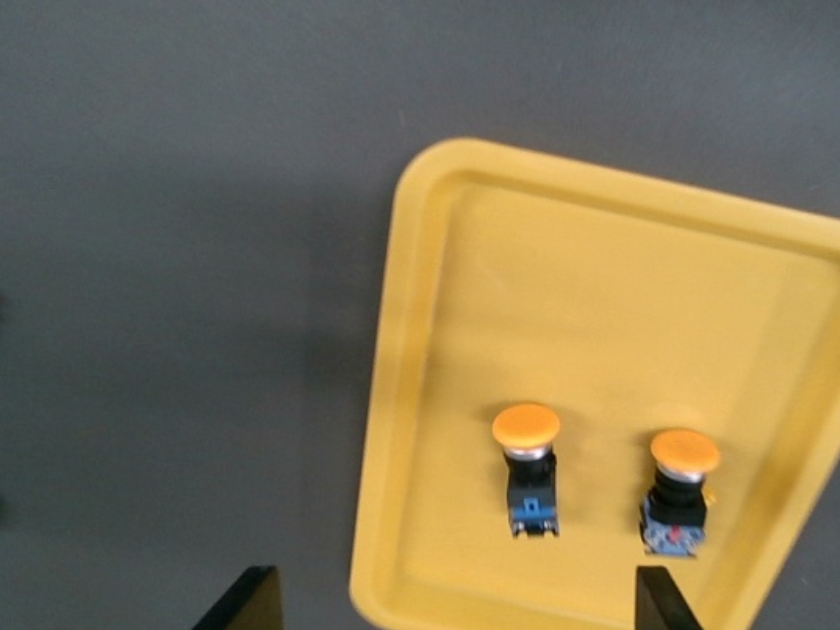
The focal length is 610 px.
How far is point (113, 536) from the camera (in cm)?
46.4
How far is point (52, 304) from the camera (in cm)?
38.6
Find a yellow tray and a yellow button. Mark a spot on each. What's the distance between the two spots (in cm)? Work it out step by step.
Yellow tray: at (632, 302), depth ≈ 34.5 cm
Yellow button: at (529, 425), depth ≈ 35.2 cm
Offset across the image ≈ 9.2 cm
Depth offset = 35.2 − 34.5 = 0.7 cm
Straight-line distance = √(offset across the image² + depth offset²) = √(9.2² + 0.7²) = 9.2 cm
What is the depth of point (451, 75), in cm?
30.8
